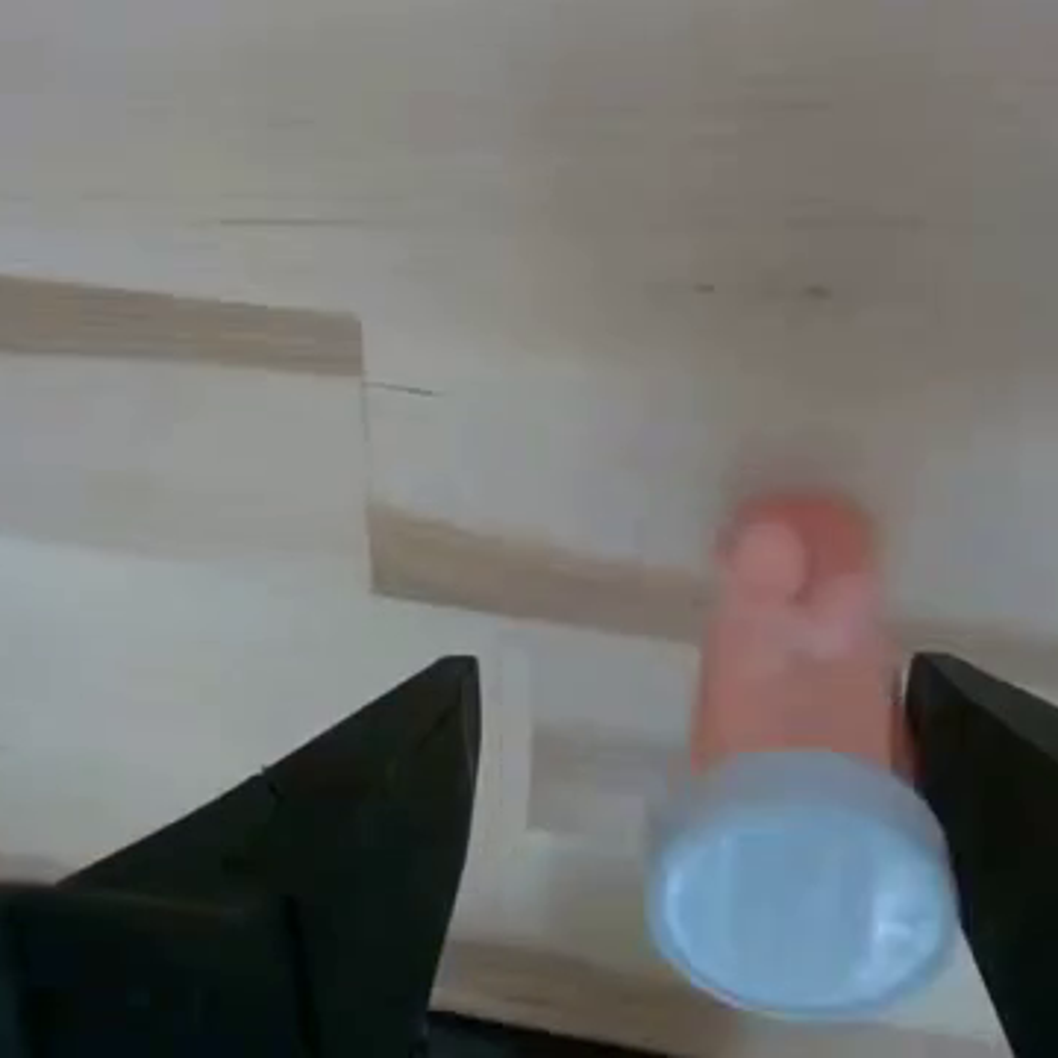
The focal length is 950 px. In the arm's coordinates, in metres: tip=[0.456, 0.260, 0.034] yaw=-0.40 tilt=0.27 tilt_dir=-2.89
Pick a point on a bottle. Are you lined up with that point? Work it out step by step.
Bottle: pixel (800, 662)
Spot straight below the gripper: (697, 697)
Gap right in the picture: about 0.011 m
Gap up in the picture: about 0.007 m
Picture right, in the arm's axes = (cos(yaw), sin(yaw)) = (cos(-0.40), sin(-0.40)) = (0.921, -0.389)
Picture up, in the arm's axes = (-sin(yaw), cos(yaw)) = (0.389, 0.921)
Move = gap right * picture right + gap up * picture up = 0.011 * (0.921, -0.389) + 0.007 * (0.389, 0.921) = (0.013, 0.002) m
Goal = tip + move = (0.456, 0.260) + (0.013, 0.002) = (0.469, 0.262) m
Distance to move = sqrt(0.013^2 + 0.002^2) = 0.013 m
Lined up (within 0.02 m)? 0.013 < 0.02, so yes
